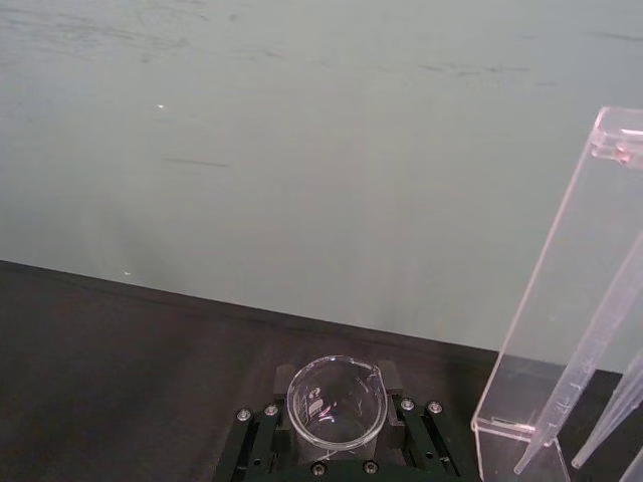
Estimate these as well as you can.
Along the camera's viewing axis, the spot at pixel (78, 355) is 26.8 centimetres out.
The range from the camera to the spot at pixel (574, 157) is 53.1 centimetres.
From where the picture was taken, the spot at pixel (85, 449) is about 21.4 centimetres away.
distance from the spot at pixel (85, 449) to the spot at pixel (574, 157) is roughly 61.3 centimetres
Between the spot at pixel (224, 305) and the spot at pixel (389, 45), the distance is 40.1 centimetres.
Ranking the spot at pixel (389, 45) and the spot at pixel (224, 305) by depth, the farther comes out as the spot at pixel (389, 45).
